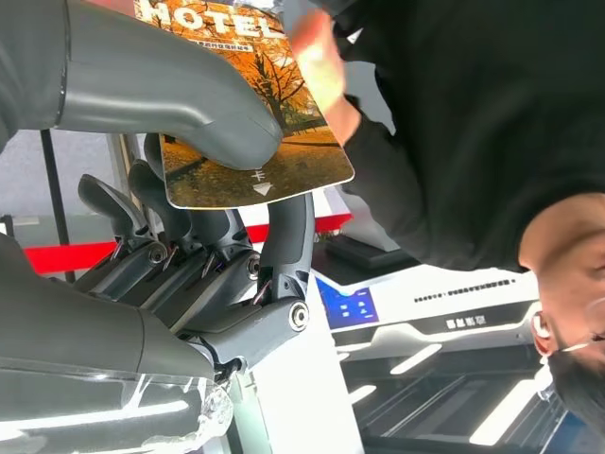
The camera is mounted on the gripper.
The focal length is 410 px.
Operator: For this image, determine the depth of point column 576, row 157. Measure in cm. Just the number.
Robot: 54.6
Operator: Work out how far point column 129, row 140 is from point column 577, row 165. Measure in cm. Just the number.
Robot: 75.9
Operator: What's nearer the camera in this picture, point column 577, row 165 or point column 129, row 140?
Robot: point column 577, row 165
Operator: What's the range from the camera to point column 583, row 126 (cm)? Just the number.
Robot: 54.5
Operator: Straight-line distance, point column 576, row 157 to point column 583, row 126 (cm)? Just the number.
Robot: 4.0
